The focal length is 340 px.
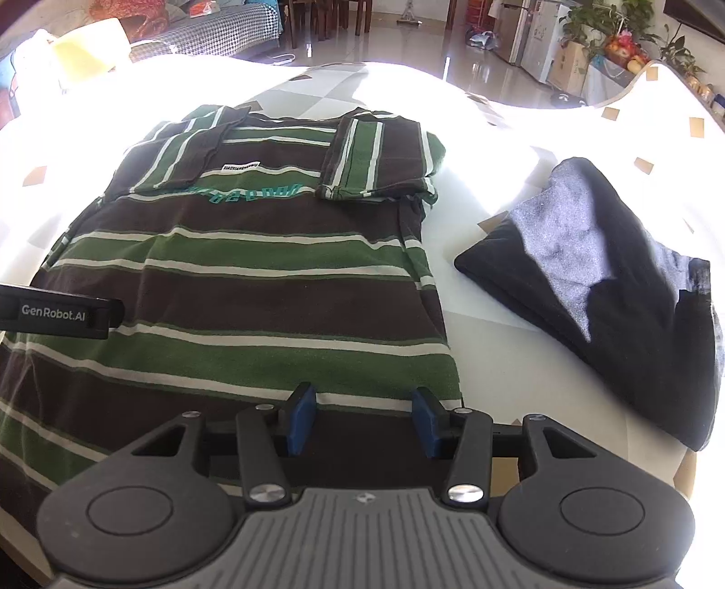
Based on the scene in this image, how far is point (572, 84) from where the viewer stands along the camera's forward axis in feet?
4.464

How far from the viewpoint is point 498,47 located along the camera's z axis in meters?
2.201

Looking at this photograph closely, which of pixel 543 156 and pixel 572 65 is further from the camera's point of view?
pixel 572 65

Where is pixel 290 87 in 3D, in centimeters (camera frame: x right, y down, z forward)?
(-12.2, -38.0, 46.0)

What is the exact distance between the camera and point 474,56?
2.270m

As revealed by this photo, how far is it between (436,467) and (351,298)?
100 millimetres

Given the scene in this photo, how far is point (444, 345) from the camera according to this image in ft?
0.557

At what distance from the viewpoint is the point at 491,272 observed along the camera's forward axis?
7.93 inches

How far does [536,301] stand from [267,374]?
0.160m

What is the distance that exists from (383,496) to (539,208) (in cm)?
25.2

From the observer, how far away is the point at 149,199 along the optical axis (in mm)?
244

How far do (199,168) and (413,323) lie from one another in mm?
240

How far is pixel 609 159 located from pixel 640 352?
48.9cm

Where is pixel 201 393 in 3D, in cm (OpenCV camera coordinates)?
(-8.1, 3.9, 15.2)

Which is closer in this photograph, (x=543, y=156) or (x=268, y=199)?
(x=268, y=199)

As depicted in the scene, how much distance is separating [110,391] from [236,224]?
0.145 m

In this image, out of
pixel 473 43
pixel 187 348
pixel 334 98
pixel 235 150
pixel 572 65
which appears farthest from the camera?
pixel 473 43

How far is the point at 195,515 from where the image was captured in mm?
47

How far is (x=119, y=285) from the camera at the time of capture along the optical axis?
19.0 cm

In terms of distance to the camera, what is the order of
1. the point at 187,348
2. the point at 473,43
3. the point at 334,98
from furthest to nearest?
the point at 473,43 → the point at 334,98 → the point at 187,348

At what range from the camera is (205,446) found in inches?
3.12

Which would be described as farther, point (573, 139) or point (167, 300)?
point (573, 139)

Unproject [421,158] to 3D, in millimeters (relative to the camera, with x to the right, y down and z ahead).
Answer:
(47, -131, 259)
